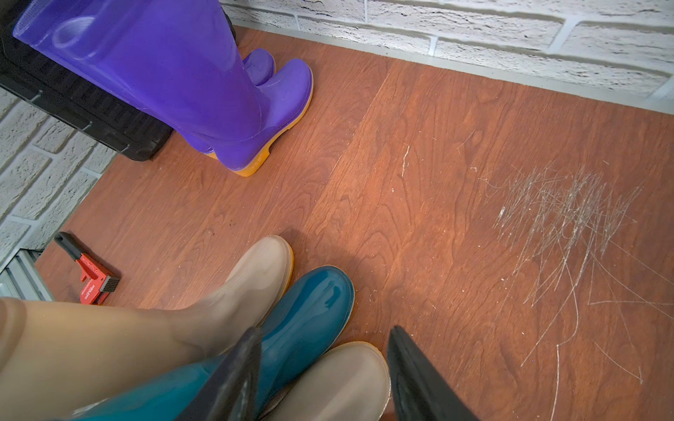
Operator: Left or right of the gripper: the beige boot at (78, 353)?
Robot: Left!
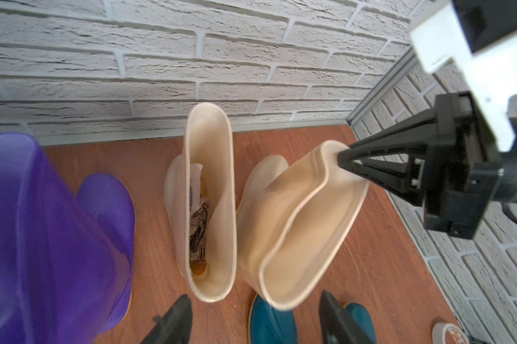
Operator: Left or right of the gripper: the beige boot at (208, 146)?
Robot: Left!
